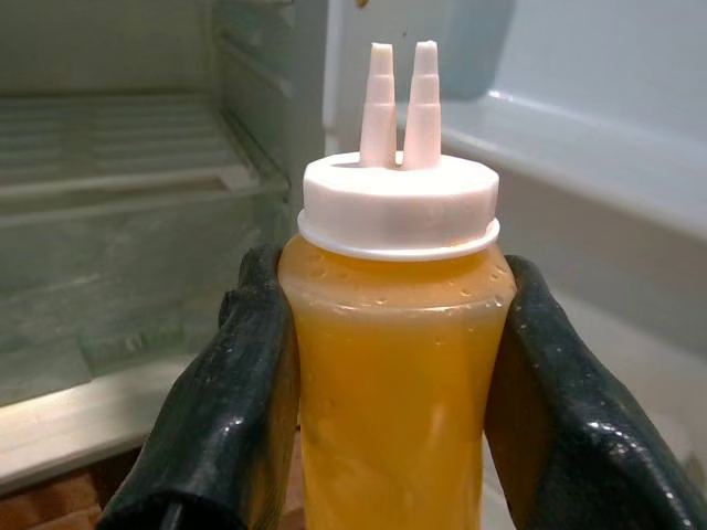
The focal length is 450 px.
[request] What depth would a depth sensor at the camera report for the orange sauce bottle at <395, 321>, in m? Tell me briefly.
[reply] It's 0.066 meters away.
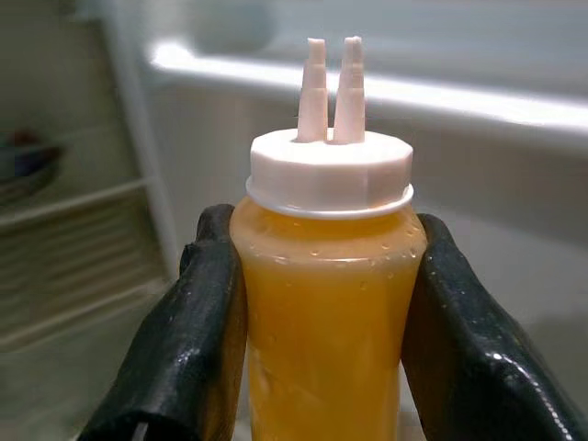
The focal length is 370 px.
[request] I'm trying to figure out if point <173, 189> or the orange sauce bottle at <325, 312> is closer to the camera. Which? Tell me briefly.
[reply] The orange sauce bottle at <325, 312>, it seems.
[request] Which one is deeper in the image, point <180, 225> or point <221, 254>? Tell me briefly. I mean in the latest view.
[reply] point <180, 225>
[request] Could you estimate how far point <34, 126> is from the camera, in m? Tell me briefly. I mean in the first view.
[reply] Around 0.458 meters.
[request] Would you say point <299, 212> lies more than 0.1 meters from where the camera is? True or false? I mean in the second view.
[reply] False.
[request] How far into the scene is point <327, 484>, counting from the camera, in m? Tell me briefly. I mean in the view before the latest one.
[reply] Looks like 0.086 meters.
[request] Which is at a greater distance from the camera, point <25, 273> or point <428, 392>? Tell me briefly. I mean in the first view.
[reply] That's point <25, 273>.
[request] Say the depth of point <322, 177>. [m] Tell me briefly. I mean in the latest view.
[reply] I'd say 0.062 meters.
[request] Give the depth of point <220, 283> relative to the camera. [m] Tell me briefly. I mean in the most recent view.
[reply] Maybe 0.064 meters.
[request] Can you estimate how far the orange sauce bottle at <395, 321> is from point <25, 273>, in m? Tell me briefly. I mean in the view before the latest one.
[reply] They're about 0.458 meters apart.
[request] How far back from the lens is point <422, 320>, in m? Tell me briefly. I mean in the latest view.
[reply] That's 0.068 meters.
